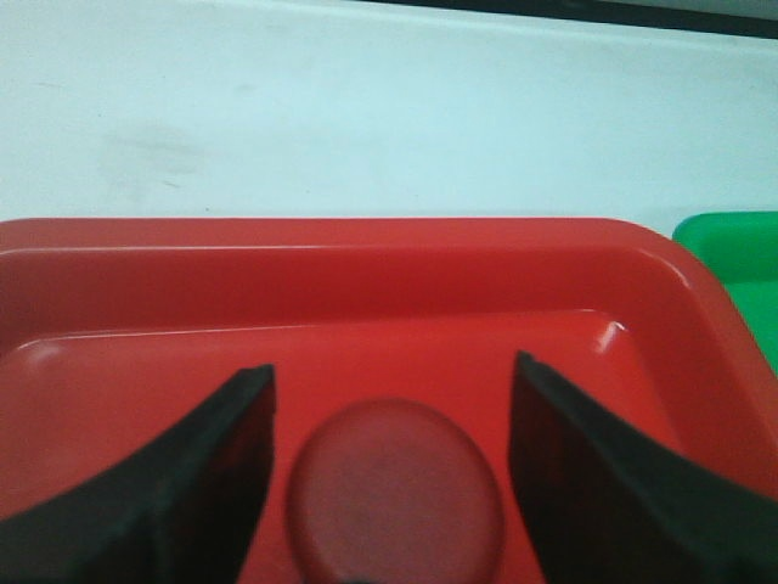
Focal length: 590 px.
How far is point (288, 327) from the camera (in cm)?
20.5
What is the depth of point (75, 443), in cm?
17.1
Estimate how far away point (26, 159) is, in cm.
23.1
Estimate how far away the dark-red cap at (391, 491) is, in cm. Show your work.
Physical span ≈ 4.0 cm
Edge pixels: (288, 491), (499, 491)
Span in pixels = 499 - 288 = 211 px
Depth = focal length × physical span / span in pixels = 590 × 4.0 / 211 = 11.2 cm
